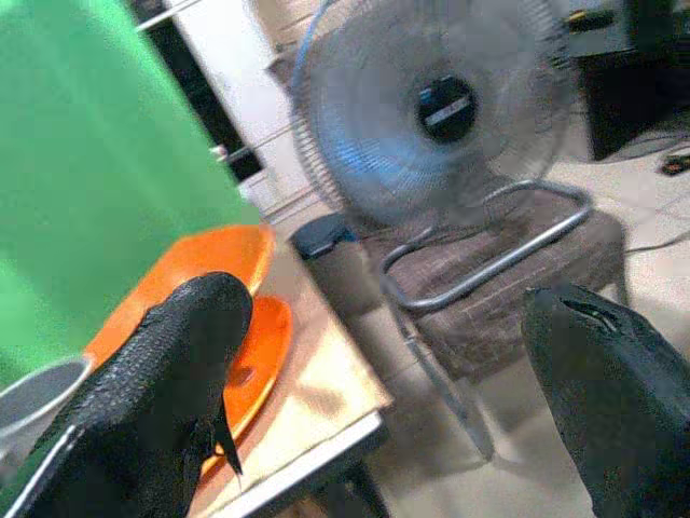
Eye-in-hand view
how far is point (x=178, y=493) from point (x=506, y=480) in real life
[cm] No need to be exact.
92 cm

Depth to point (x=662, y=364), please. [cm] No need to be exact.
7 cm

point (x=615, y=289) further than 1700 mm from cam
no

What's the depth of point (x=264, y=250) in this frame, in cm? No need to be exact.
38 cm

